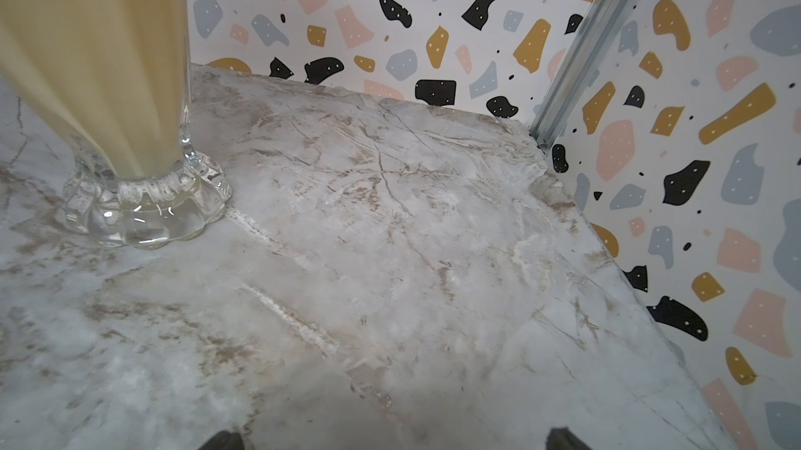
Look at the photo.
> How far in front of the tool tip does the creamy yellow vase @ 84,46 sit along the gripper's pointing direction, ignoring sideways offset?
3 in
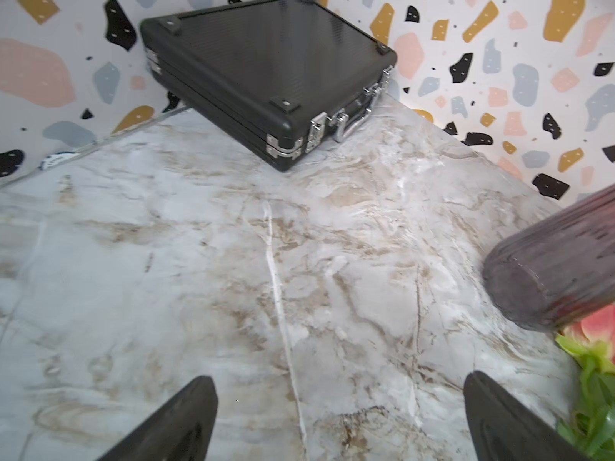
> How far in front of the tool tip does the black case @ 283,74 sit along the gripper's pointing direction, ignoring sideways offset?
11 in
